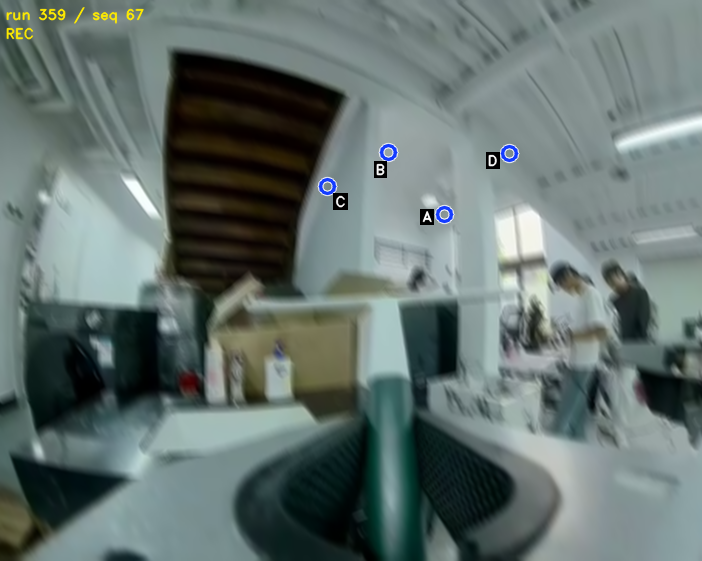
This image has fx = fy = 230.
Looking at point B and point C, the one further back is point B.
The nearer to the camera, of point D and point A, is point D.
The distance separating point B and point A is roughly 3.2 metres.
